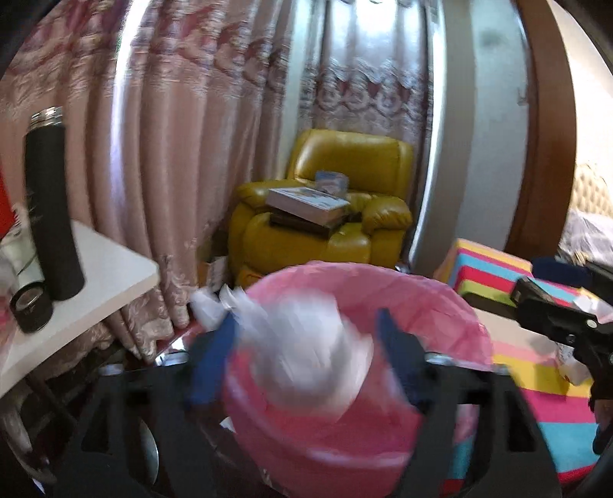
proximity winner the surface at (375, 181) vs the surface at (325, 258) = the surface at (325, 258)
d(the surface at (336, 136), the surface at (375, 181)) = 0.430 metres
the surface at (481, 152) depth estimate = 1.036 metres
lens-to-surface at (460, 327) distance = 0.189 metres
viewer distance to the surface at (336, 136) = 1.497 metres
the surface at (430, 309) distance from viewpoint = 0.233 metres
